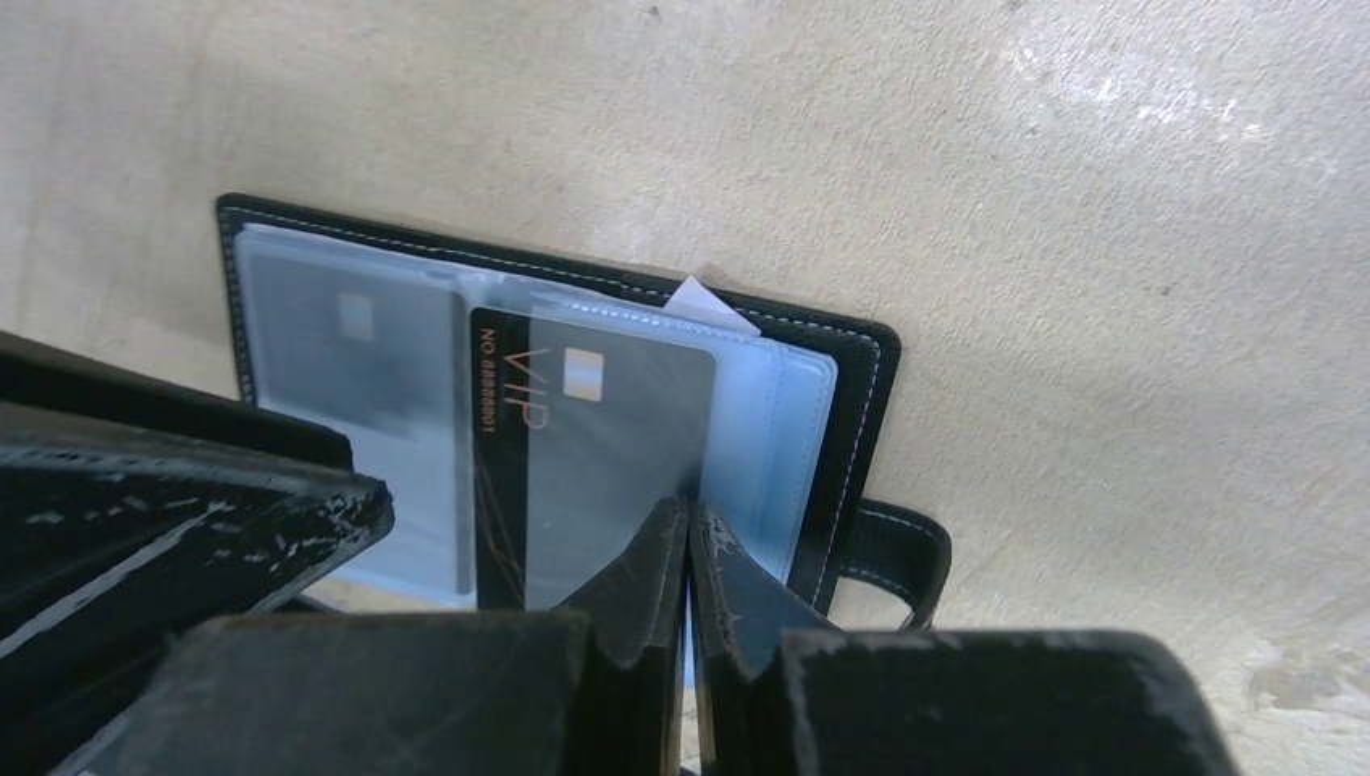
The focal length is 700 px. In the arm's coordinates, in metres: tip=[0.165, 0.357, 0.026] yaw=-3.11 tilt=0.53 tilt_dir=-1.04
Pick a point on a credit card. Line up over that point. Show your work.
Credit card: pixel (592, 396)
Going straight down, the gripper lands at: (710, 485)
Offset right in the picture ≈ -0.022 m
Offset up in the picture ≈ 0.024 m
Picture right, in the arm's axes = (cos(yaw), sin(yaw)) = (cos(-3.11), sin(-3.11)) = (-1.000, -0.032)
Picture up, in the arm's axes = (-sin(yaw), cos(yaw)) = (0.032, -1.000)
Move = offset right × picture right + offset up × picture up = -0.022 × (-1.000, -0.032) + 0.024 × (0.032, -1.000) = (0.023, -0.023) m
Target = tip + move = (0.165, 0.357) + (0.023, -0.023) = (0.188, 0.334) m
Distance to move = √(0.023² + (-0.023)²) = 0.033 m
Lined up already (within 0.02 m)? 0.033 ≥ 0.02, so no
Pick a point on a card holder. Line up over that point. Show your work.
Card holder: pixel (844, 338)
Going straight down, the gripper lands at: (710, 485)
Offset right in the picture ≈ 0.029 m
Offset up in the picture ≈ 0.038 m
Picture right, in the arm's axes = (cos(yaw), sin(yaw)) = (cos(-3.11), sin(-3.11)) = (-1.000, -0.032)
Picture up, in the arm's axes = (-sin(yaw), cos(yaw)) = (0.032, -1.000)
Move = offset right × picture right + offset up × picture up = 0.029 × (-1.000, -0.032) + 0.038 × (0.032, -1.000) = (-0.028, -0.039) m
Target = tip + move = (0.165, 0.357) + (-0.028, -0.039) = (0.137, 0.318) m
Distance to move = √((-0.028)² + (-0.039)²) = 0.048 m
Lined up already (within 0.02 m)? 0.048 ≥ 0.02, so no
